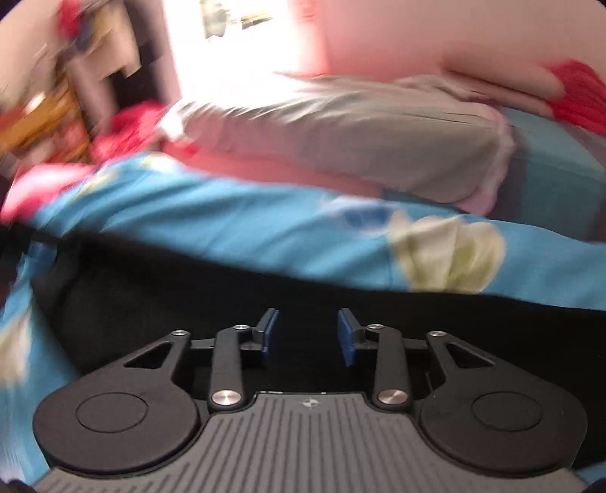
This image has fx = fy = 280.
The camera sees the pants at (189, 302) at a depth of 21cm.
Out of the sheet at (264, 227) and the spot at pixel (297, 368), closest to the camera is the spot at pixel (297, 368).
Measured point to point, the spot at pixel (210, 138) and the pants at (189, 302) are 76cm apart.
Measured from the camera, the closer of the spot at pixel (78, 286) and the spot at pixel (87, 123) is the spot at pixel (78, 286).
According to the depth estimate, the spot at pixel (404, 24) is 85cm from the camera.
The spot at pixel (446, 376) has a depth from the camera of 6cm.
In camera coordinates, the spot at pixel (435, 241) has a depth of 23cm.
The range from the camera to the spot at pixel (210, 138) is 82cm.
